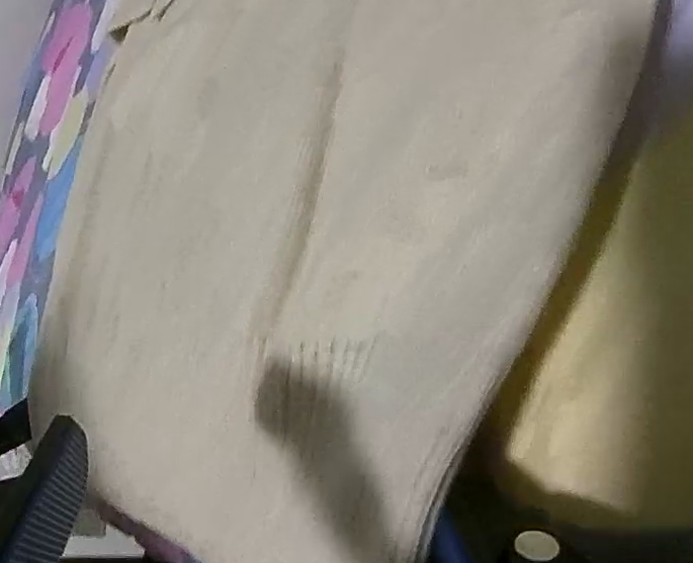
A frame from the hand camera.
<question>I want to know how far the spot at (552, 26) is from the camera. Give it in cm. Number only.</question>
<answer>12.3</answer>
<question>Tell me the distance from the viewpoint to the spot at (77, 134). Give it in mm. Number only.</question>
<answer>526</answer>
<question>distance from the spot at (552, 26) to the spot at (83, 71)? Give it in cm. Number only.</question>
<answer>59.5</answer>
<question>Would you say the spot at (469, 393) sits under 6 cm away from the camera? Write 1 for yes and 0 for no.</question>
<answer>0</answer>
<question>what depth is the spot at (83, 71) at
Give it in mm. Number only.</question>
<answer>593</answer>
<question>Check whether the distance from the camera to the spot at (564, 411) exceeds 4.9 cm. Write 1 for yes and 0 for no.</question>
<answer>1</answer>
